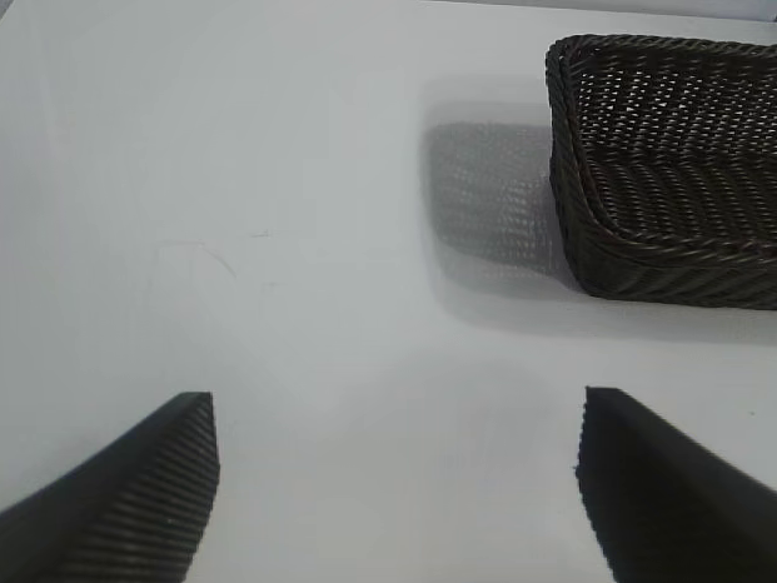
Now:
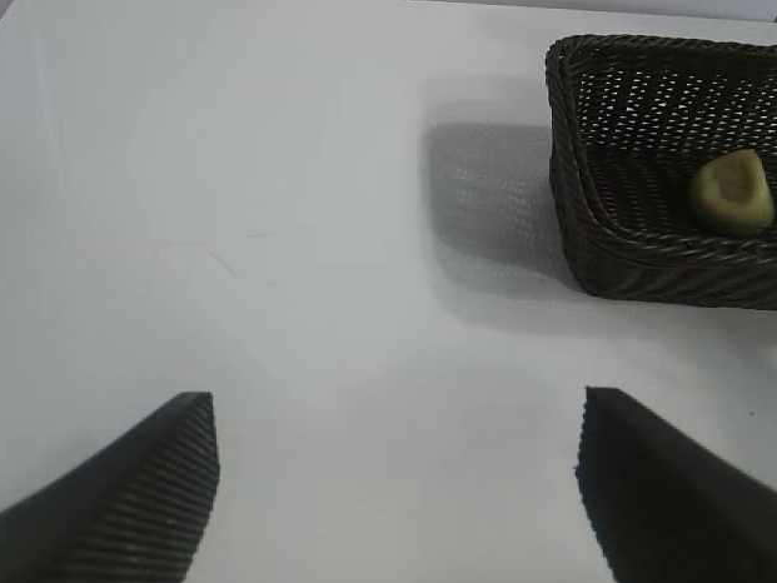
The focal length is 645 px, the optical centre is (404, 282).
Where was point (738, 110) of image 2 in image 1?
[739, 110]
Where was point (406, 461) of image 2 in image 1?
[406, 461]
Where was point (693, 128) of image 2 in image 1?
[694, 127]
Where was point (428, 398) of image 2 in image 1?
[429, 399]
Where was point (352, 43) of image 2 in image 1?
[352, 43]
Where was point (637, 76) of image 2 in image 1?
[637, 76]
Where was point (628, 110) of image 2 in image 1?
[628, 110]
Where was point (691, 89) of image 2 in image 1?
[691, 89]
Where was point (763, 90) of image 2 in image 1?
[764, 90]
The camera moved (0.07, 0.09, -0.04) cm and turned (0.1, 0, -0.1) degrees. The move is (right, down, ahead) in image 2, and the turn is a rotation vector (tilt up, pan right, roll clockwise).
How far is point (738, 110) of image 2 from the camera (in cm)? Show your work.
Same point in image 1: (739, 110)
Lens distortion: small
Without the rotation = (739, 110) rotated by (-0.1, 0, 0.1) degrees = (739, 112)
Parallax in y = 112 - 110 = 2 px, too small to triangulate
Depth ≈ 50.2 cm
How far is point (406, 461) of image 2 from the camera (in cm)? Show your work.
Same point in image 1: (406, 461)
Lens distortion: small
Without the rotation = (406, 461) rotated by (-0.1, 0, 0.1) degrees = (406, 462)
Parallax in y = 462 - 461 = 1 px, too small to triangulate
Depth ≈ 36.4 cm
